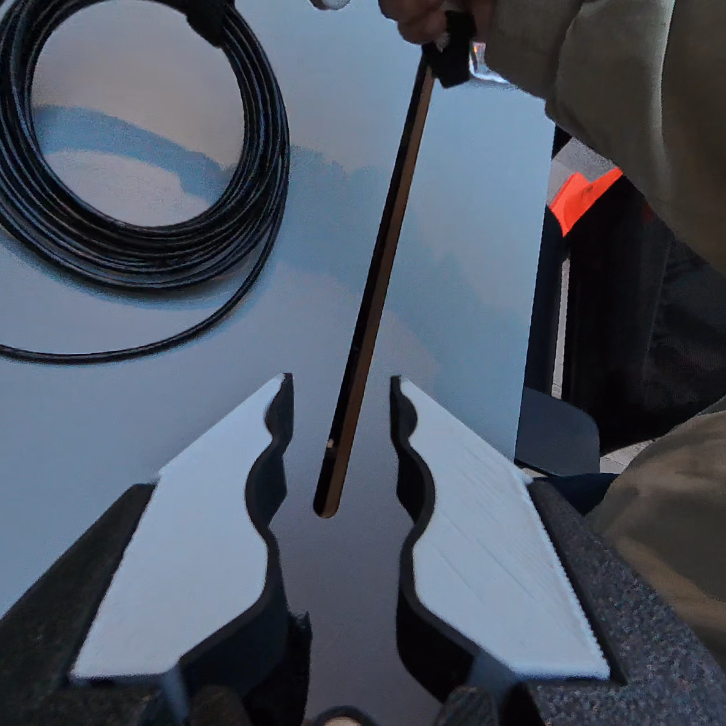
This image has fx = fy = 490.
Q1. does the spot at pixel (335, 288) sit closer to the lens than the spot at pixel (540, 612) does
(yes/no)
A1. No.

Q2. How much farther off is the spot at pixel (397, 243) than the spot at pixel (393, 429)?
A2. ~33.8 centimeters.

Q3. Camera-wise, the spot at pixel (634, 319) or the spot at pixel (78, 367), which is closer?
A3. The spot at pixel (78, 367).

Q4. how far away is the spot at pixel (361, 484) from the camera in this shot
A4. ~38.1 centimeters.

Q5. Estimate the true distance between the spot at pixel (393, 429) and the spot at pixel (361, 484).
A5. ~25.8 centimeters.

Q6. How far apart, point to point, are the spot at pixel (540, 612) and the spot at pixel (335, 288)?
A6. ~37.9 centimeters.

